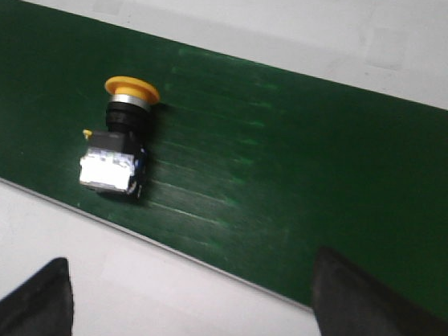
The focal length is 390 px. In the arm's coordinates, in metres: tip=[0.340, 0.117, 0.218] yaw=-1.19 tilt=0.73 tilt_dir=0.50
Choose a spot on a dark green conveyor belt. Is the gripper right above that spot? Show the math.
Dark green conveyor belt: pixel (277, 164)
Spot straight below the gripper: (226, 309)
Offset right in the image: about 0.042 m
Offset up in the image: about 0.090 m
Image right, in the arm's axes = (cos(yaw), sin(yaw)) = (cos(-1.19), sin(-1.19)) = (0.372, -0.928)
Image up, in the arm's axes = (-sin(yaw), cos(yaw)) = (0.928, 0.372)
Move = offset right * image right + offset up * image up = 0.042 * (0.372, -0.928) + 0.090 * (0.928, 0.372) = (0.099, -0.005) m
Goal = tip + move = (0.340, 0.117) + (0.099, -0.005) = (0.439, 0.112) m
Length of the move = sqrt(0.099^2 + (-0.005)^2) = 0.099 m
Lined up (within 0.02 m)? 0.099 >= 0.02, so no
